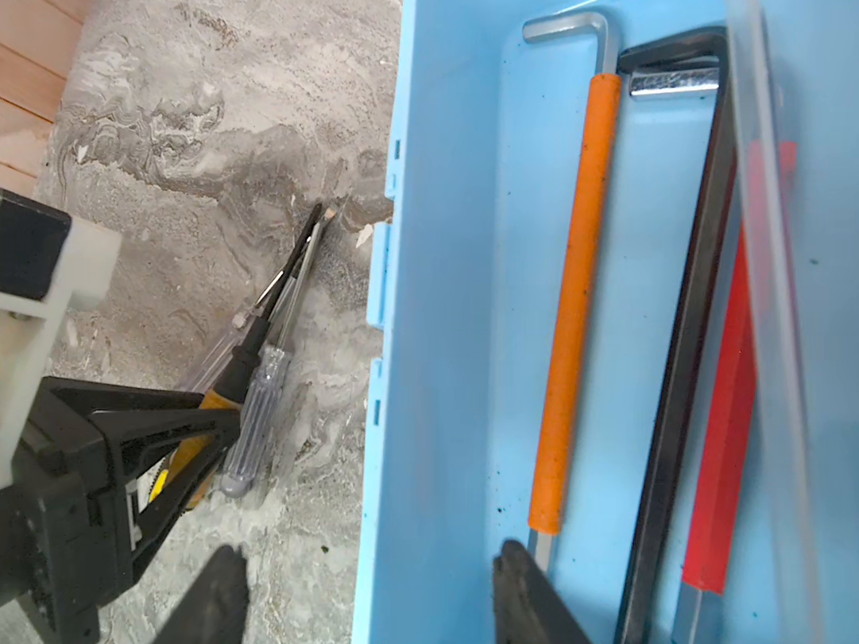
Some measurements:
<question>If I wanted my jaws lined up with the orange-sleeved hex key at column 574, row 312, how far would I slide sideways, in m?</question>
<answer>0.078 m right</answer>
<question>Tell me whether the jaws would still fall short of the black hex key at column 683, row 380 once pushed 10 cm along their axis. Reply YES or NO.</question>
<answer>NO</answer>
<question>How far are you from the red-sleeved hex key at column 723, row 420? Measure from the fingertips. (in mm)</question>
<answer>125 mm</answer>
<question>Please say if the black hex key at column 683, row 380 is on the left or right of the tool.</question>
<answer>right</answer>
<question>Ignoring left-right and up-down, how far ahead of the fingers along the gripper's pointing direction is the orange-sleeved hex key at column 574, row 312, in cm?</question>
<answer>10.0 cm</answer>
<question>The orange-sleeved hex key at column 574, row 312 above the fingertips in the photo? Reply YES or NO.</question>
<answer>YES</answer>
